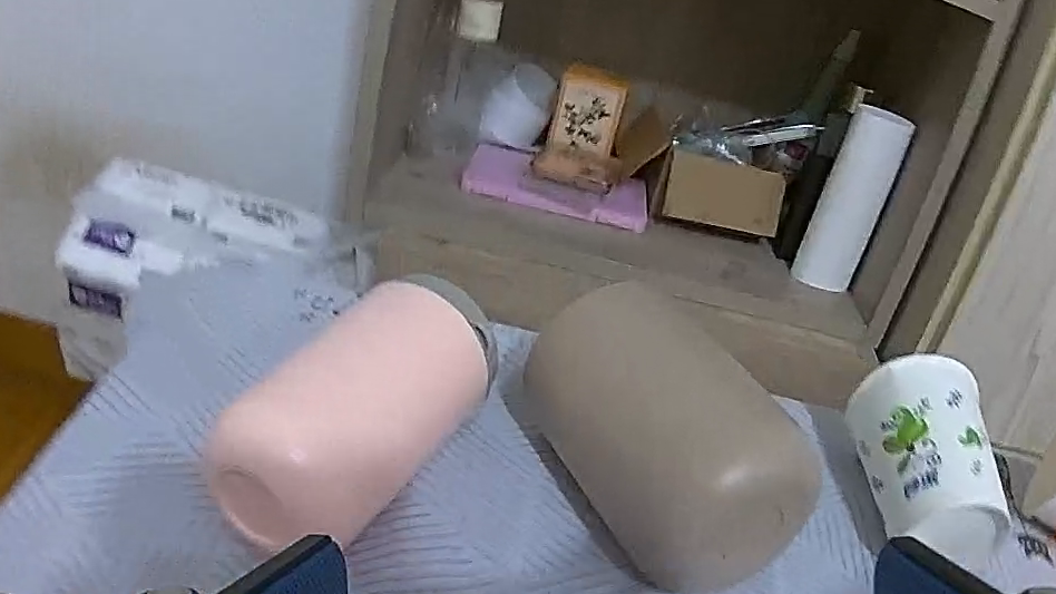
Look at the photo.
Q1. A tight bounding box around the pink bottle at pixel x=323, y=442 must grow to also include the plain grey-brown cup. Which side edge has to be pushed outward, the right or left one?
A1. Right

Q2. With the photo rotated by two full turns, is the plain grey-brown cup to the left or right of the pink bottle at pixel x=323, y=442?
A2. Right

